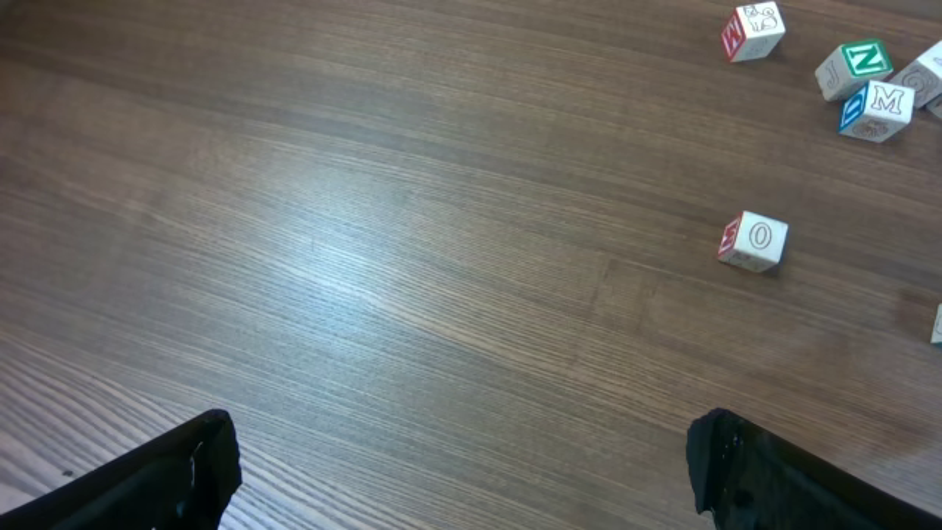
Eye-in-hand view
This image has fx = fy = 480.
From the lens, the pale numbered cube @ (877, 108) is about 35cm away.
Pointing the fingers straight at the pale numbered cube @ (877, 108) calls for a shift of 30cm right and 2cm up.
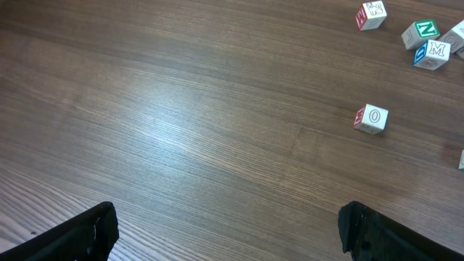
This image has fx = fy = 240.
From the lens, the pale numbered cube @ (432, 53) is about 35cm away.
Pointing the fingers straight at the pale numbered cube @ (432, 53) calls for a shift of 30cm right and 2cm up.
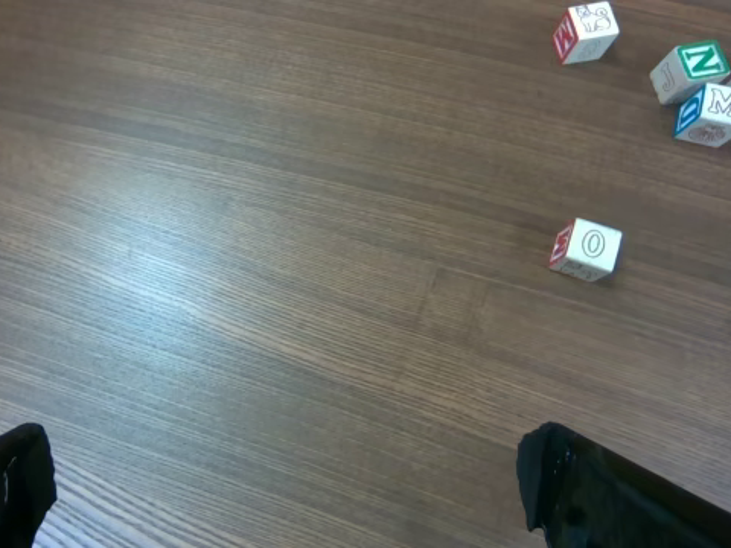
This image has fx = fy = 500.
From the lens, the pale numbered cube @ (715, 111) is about 35cm away.
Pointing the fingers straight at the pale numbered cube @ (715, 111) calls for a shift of 30cm right and 2cm up.
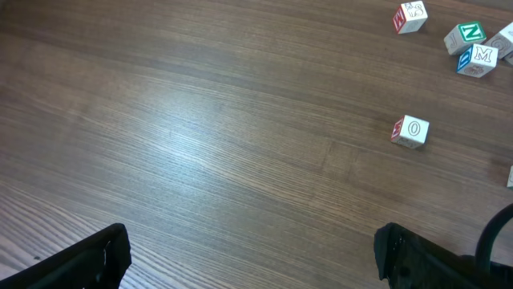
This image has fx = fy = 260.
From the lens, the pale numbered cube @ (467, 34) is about 35cm away.
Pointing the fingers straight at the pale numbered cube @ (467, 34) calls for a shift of 29cm right and 5cm up.
